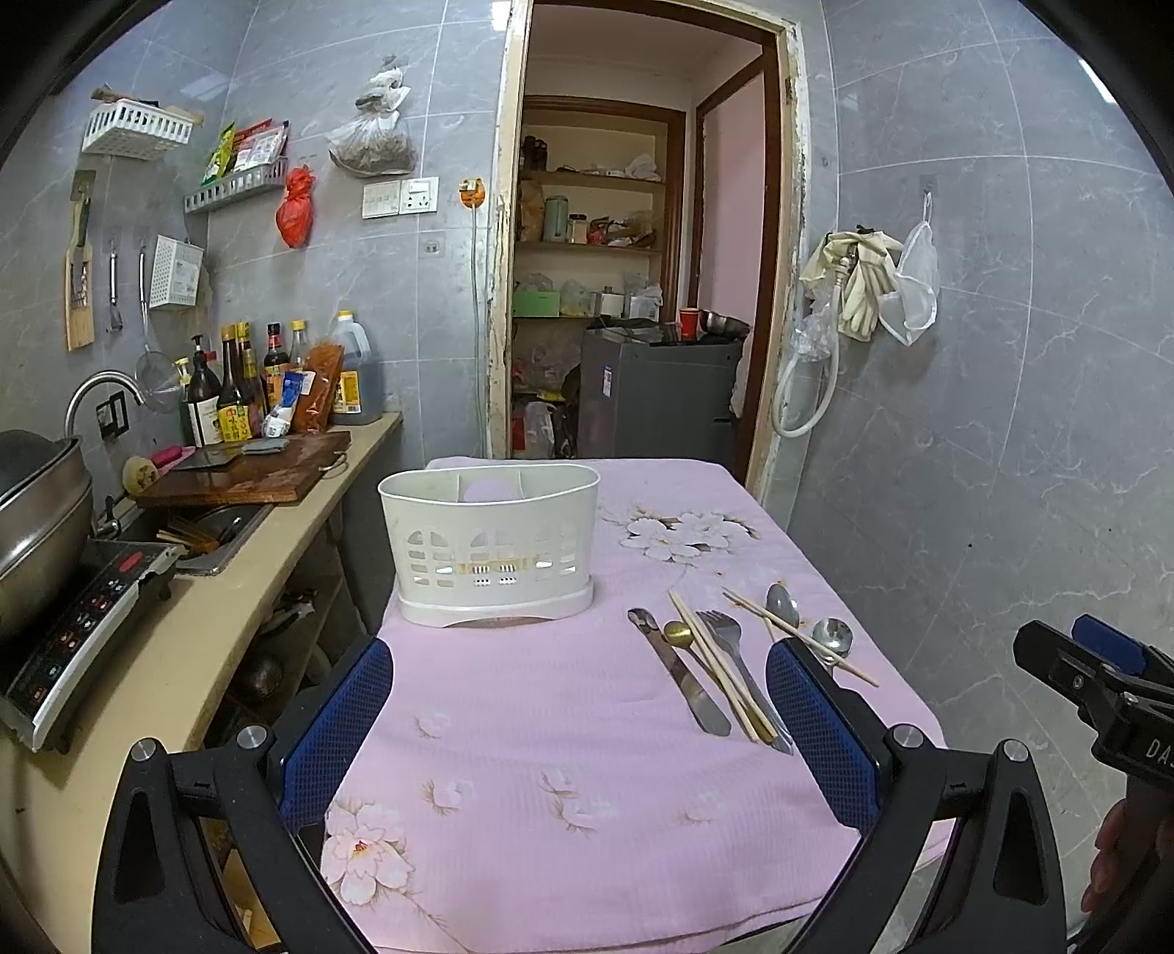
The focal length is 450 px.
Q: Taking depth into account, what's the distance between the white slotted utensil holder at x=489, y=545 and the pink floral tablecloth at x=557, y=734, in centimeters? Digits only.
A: 15.7
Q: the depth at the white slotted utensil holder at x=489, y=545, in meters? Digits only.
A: 0.361
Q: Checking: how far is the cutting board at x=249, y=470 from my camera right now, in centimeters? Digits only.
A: 59.2
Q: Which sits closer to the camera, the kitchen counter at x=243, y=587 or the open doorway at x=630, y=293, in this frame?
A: kitchen counter
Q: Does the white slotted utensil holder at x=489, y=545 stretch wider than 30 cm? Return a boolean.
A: False
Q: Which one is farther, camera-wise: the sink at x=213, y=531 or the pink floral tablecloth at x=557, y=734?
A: sink
